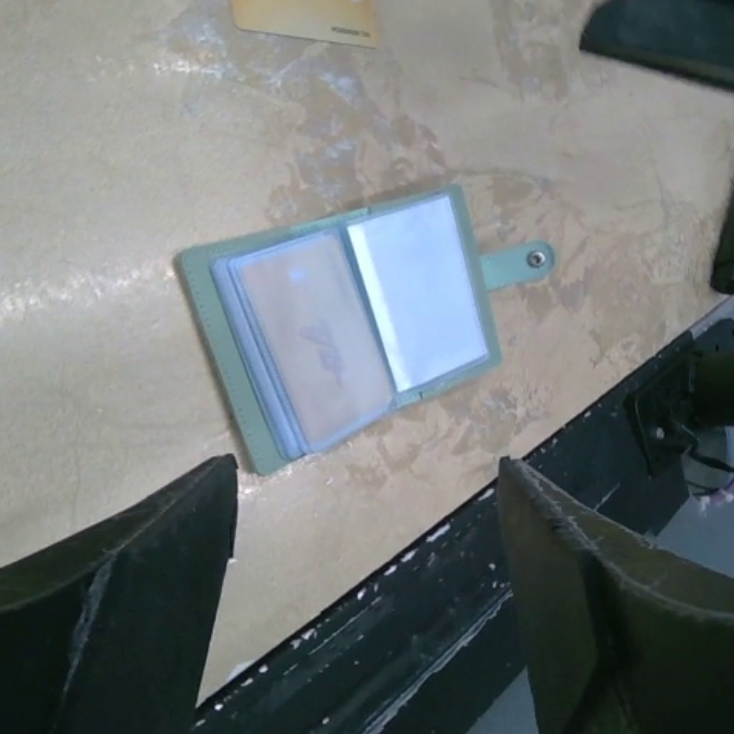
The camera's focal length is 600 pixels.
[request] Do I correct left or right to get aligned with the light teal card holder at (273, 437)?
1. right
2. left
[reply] 2.
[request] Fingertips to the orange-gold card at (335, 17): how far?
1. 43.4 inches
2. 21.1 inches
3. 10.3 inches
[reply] 3.
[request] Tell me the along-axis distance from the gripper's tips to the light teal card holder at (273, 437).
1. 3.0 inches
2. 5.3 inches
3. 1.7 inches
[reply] 1.
